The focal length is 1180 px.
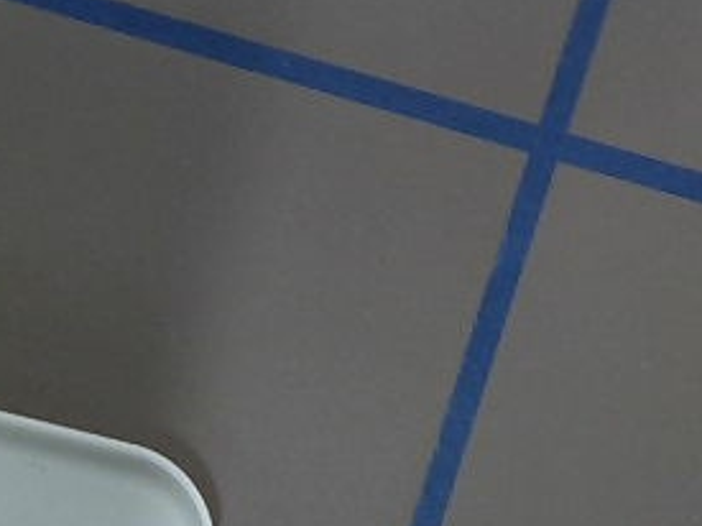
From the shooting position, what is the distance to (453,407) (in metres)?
0.405

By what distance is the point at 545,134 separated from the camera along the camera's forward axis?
404 mm

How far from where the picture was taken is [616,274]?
0.407m

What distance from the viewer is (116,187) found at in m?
0.394

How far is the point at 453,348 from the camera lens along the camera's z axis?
15.91 inches

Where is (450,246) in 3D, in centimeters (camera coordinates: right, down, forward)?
(3.3, -0.6, 40.3)

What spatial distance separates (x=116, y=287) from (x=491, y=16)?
0.512 feet

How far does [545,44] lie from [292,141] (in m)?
0.091

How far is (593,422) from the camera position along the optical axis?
1.340 ft

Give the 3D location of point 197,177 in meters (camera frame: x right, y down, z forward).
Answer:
(-0.052, -0.029, 0.395)

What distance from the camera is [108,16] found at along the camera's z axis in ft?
1.282

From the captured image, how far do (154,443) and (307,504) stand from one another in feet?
0.184

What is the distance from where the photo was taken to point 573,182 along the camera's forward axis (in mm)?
405

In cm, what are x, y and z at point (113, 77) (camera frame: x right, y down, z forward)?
(-8.0, -6.3, 39.2)

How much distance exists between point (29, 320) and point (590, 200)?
0.194 meters

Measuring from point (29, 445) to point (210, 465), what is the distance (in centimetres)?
6.2

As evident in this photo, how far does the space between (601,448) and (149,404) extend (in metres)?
0.154

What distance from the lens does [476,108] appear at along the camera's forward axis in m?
0.401
